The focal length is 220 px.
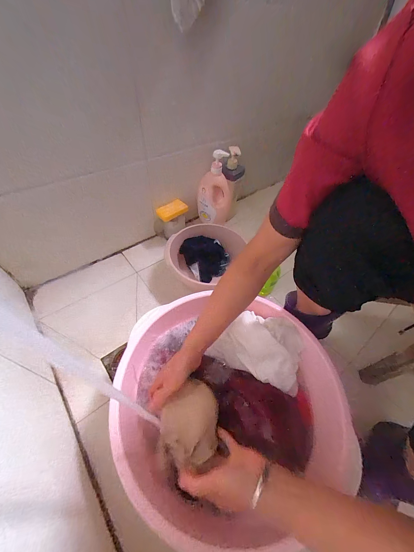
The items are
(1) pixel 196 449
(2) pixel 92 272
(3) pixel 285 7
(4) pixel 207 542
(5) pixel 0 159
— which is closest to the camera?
(4) pixel 207 542

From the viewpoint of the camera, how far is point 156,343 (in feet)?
1.570

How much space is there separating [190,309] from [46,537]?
1.180 feet

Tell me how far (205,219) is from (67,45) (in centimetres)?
59.9

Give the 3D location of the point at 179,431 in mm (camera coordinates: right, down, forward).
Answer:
(-45, 255, 363)

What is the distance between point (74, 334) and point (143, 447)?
354 mm

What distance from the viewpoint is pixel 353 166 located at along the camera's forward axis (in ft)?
0.759

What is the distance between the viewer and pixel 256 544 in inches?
10.71

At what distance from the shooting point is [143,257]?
30.49 inches

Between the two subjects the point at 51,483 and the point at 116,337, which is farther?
the point at 116,337

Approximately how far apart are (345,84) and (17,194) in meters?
0.634

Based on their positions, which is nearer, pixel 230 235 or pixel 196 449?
pixel 196 449

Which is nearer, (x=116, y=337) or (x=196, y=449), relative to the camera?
(x=196, y=449)

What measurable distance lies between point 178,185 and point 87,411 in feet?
2.321

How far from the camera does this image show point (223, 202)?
0.818 metres

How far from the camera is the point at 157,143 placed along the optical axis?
60.2 cm

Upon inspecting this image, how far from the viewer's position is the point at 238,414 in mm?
428

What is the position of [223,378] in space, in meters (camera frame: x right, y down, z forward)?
(0.034, 0.213, 0.458)

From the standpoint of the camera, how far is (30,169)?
0.476m

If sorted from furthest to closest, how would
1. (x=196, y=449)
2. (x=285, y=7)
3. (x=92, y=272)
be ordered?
1. (x=92, y=272)
2. (x=285, y=7)
3. (x=196, y=449)

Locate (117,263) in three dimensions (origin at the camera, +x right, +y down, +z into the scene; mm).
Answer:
(-303, -41, 745)

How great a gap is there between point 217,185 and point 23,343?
27.83 inches

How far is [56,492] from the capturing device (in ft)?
0.951
